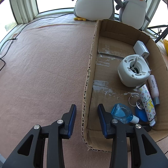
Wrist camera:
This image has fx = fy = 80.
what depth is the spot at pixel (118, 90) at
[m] 0.142 m
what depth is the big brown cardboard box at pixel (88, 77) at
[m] 0.087 m
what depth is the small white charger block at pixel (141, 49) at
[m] 0.153 m
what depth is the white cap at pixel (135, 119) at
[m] 0.106 m
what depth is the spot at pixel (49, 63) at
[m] 0.168 m
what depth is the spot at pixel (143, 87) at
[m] 0.107 m
